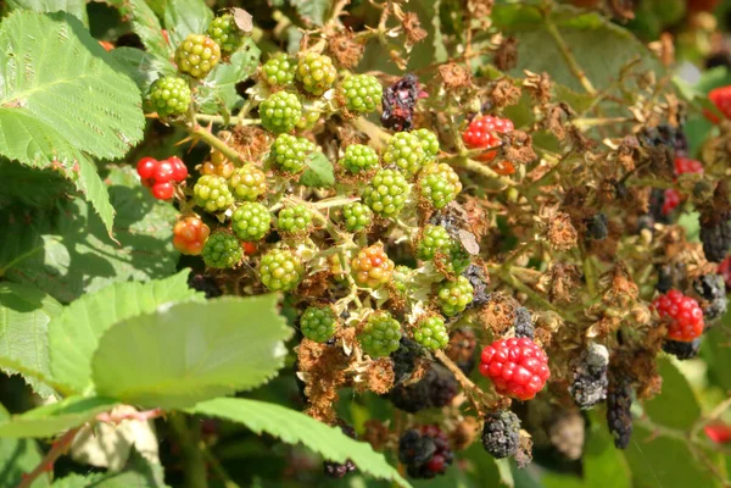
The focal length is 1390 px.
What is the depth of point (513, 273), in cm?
42.1
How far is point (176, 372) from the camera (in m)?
0.304
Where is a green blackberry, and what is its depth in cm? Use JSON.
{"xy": [386, 193], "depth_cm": 36.3}
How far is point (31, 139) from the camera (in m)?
0.359
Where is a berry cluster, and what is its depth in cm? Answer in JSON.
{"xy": [162, 175], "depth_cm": 38.8}
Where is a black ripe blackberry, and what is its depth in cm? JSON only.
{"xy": [619, 410], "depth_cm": 42.7}
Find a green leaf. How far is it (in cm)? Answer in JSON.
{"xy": [193, 353], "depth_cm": 30.2}
